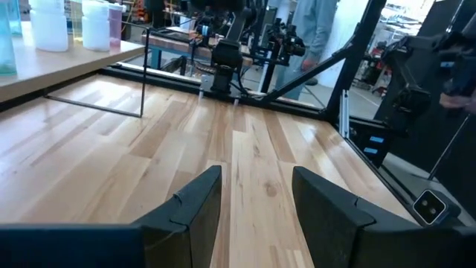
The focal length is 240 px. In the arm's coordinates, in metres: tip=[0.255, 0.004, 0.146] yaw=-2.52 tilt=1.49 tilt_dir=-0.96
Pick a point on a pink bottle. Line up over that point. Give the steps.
Pink bottle: pixel (114, 12)
Where the gripper would land: below the image
Gap right in the image ~ -0.217 m
Gap up in the image ~ 0.320 m
Image right, in the arm's axes = (cos(yaw), sin(yaw)) = (cos(-2.52), sin(-2.52)) = (-0.813, -0.582)
Image up, in the arm's axes = (-sin(yaw), cos(yaw)) = (0.582, -0.813)
Move = gap right * image right + gap up * image up = -0.217 * (-0.813, -0.582) + 0.320 * (0.582, -0.813) = (0.363, -0.134) m
New position = tip + move = (0.255, 0.004) + (0.363, -0.134) = (0.618, -0.130) m
Length of the move = sqrt(0.363**2 + (-0.134)**2) = 0.387 m
Lined up already (within 0.02 m)? 0.387 >= 0.02, so no
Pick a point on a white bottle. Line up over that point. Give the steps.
White bottle: pixel (47, 13)
Where the gripper would land: below the image
Gap right in the image ~ -0.243 m
Gap up in the image ~ 0.214 m
Image right, in the arm's axes = (cos(yaw), sin(yaw)) = (cos(-2.52), sin(-2.52)) = (-0.813, -0.582)
Image up, in the arm's axes = (-sin(yaw), cos(yaw)) = (0.582, -0.813)
Move = gap right * image right + gap up * image up = -0.243 * (-0.813, -0.582) + 0.214 * (0.582, -0.813) = (0.322, -0.033) m
New position = tip + move = (0.255, 0.004) + (0.322, -0.033) = (0.577, -0.029) m
Length of the move = sqrt(0.322**2 + (-0.033)**2) = 0.324 m
Lined up already (within 0.02 m)? 0.324 >= 0.02, so no
